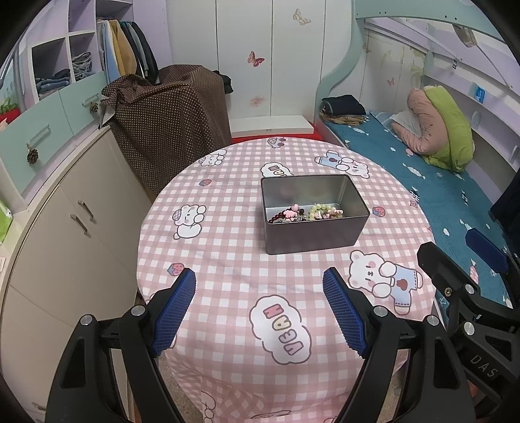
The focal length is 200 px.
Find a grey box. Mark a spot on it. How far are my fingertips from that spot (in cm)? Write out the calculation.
Where the fingertips would meet: at (261, 270), depth: about 13.1 cm
Grey box: at (305, 190), depth: about 31.9 cm
Ahead = object depth - fingertip depth = 31.9 - 13.1 = 18.8 cm
Right of the fingertips: about 7.2 cm
Down from the fingertips: about -8.0 cm
Total distance = sqrt(ahead^2 + right^2 + down^2) = sqrt(18.8^2 + 7.2^2 + (-8.0)^2) = 21.7 cm
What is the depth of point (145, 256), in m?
0.28
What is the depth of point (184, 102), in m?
0.69
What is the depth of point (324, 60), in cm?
116.0
